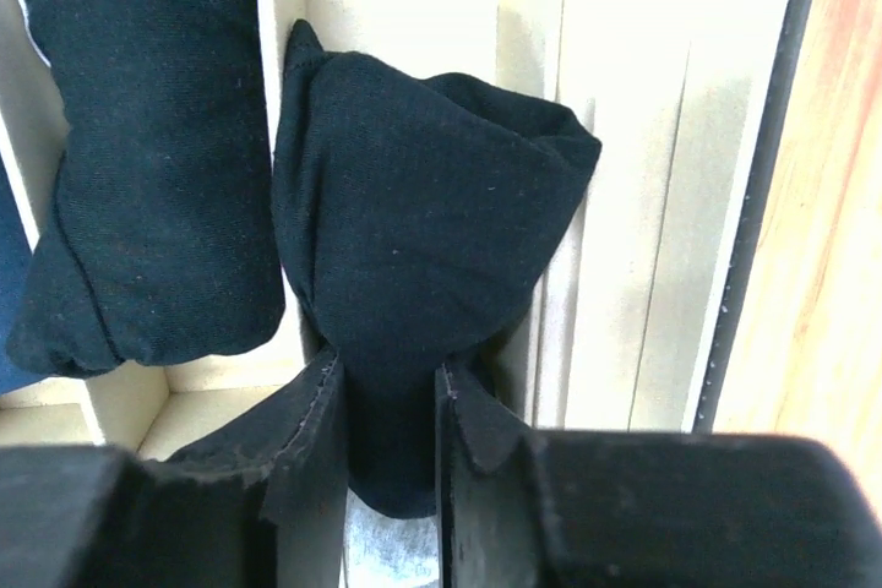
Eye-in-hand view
> Is the x-value of the black roll near (152, 185) larger than that of the underwear near (428, 234) in the image?
No
> Copying the photo's arrangement of the underwear near (428, 234) and the black roll near (152, 185) onto a shelf, which side would the underwear near (428, 234) occupy, left or right?
Right
